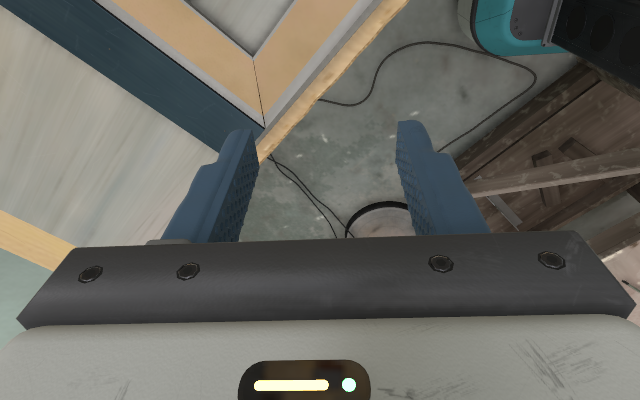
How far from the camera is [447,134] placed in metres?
1.271

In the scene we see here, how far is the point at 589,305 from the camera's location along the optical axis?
0.201 feet

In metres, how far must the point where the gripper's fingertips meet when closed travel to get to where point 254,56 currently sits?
0.219

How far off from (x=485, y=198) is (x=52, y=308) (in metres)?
1.411

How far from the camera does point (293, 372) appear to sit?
0.177 feet

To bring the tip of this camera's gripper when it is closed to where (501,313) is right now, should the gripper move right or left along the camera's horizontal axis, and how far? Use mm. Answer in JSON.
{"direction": "right", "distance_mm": 29}

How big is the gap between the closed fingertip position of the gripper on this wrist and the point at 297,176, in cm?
123.5

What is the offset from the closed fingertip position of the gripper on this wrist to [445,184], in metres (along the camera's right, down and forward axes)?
(0.037, 0.020, -0.049)

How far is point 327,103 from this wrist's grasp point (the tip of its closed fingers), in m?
1.094

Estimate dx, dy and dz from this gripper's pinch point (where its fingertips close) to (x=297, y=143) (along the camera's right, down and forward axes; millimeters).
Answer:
(-83, -178, 1145)

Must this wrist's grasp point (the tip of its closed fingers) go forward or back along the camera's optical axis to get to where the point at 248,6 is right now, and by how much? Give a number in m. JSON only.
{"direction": "forward", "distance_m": 0.162}

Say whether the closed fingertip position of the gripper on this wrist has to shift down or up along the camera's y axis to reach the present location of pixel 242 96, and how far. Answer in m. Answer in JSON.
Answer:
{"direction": "up", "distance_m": 0.079}

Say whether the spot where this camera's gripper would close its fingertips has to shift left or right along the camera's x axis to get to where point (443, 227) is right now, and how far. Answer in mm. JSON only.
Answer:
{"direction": "right", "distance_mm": 31}

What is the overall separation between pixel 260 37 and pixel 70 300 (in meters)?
0.319

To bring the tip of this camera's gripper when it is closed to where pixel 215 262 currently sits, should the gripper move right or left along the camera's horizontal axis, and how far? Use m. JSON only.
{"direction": "left", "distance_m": 0.024}

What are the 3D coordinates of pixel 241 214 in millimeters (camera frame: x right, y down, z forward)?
(-29, 5, 135)

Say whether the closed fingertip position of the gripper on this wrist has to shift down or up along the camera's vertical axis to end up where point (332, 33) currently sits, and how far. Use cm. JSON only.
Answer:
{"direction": "up", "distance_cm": 12.5}

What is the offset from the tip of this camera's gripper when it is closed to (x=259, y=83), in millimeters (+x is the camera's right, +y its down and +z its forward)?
(-62, -89, 194)

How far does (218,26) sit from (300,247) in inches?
12.49

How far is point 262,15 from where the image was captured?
32.8 centimetres
